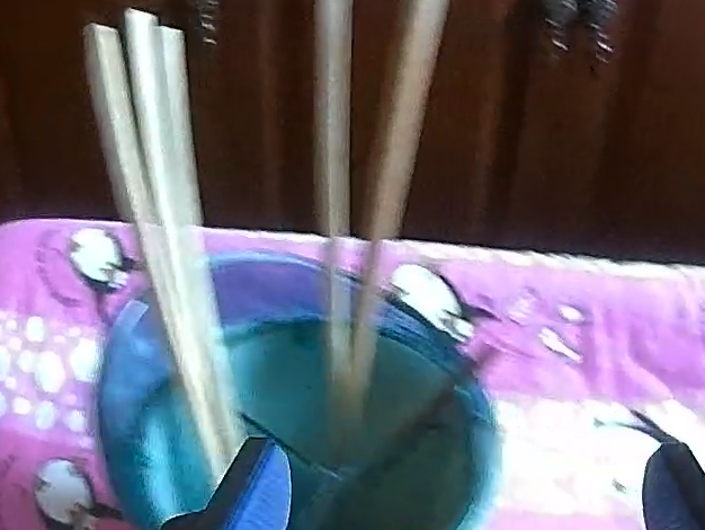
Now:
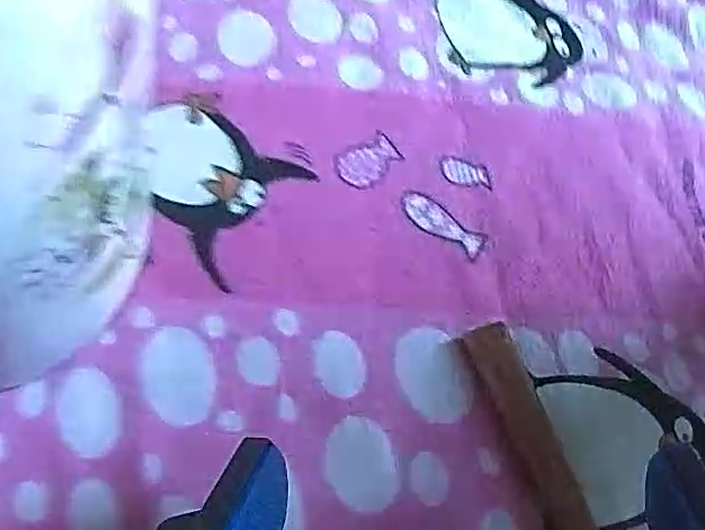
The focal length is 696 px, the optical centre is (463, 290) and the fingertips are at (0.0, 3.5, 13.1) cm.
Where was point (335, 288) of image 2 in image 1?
out of view
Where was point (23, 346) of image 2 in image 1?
out of view
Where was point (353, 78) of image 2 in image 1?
[553, 505]
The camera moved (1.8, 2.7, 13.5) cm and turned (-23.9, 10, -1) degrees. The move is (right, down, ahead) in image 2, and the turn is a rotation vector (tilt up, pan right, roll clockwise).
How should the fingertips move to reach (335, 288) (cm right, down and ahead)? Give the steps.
Same point in image 1: out of view, so can't triangulate
Depth by eye ≈ 17.0 cm
Right of the camera = (x - centre x) × depth / focal length = (335 - 463) × 17.0 / 696 = -3.1 cm
Down from the camera = (y - centre y) × depth / focal length = (288 - 290) × 17.0 / 696 = 0.0 cm
Offset = (right, down, depth) - fingertips = (-3.1, 0.0, 17.0) - (0.0, 3.5, 13.1) = (-3.1, -3.5, 3.9) cm
Would closing now pinch that exact spot? no
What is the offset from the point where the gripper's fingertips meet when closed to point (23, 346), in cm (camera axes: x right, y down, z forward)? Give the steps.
Same point in image 1: out of view, so can't triangulate
Depth by eye ≈ 12.6 cm
Right of the camera ≈ -9.3 cm
Down from the camera ≈ 1.2 cm
Offset = (right, down, depth) - fingertips = (-9.3, 1.2, 12.6) - (0.0, 3.5, 13.1) = (-9.3, -2.3, -0.5) cm
Would closing now pinch that exact spot? no
